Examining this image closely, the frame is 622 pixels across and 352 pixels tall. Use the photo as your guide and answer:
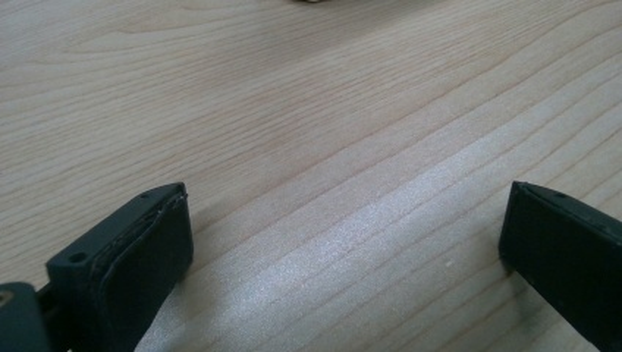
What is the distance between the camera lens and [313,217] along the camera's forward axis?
0.348 feet

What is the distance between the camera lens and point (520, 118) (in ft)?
0.401

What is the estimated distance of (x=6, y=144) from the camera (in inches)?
4.61

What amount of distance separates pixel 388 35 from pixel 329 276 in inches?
4.21

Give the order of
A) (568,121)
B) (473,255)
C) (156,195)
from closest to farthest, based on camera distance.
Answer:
1. (156,195)
2. (473,255)
3. (568,121)

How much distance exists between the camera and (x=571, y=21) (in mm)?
145

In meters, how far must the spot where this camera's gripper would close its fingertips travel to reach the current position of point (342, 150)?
0.017

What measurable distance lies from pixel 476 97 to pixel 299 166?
0.251 ft

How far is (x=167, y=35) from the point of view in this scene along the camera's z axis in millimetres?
141

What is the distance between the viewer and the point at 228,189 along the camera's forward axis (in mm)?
110

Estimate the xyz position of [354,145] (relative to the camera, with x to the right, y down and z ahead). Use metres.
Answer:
(0.016, -0.011, 0.118)

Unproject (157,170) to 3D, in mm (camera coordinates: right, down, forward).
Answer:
(-55, -2, 113)

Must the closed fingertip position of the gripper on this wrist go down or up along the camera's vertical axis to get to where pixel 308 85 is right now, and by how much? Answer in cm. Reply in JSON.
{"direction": "up", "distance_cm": 4.4}

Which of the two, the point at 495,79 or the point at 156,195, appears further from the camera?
the point at 495,79

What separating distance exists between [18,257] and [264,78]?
103mm

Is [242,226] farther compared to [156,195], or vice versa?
[242,226]

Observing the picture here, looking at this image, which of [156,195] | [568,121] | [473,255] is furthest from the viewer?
[568,121]

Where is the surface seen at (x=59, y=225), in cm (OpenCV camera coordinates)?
(-8.3, 1.6, 10.4)

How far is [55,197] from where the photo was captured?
0.356 ft

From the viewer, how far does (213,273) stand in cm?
9.9

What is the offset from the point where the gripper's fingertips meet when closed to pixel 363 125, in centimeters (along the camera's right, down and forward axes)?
(1.0, -2.7, 0.8)

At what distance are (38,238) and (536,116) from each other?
182 mm

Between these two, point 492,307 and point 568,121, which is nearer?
point 492,307

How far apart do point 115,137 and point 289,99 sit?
0.068m

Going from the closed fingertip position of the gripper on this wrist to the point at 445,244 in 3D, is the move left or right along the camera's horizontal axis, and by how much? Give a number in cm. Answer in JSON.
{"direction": "right", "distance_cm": 3.3}

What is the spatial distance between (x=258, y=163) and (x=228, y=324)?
0.053 meters

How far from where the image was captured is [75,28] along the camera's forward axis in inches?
5.63
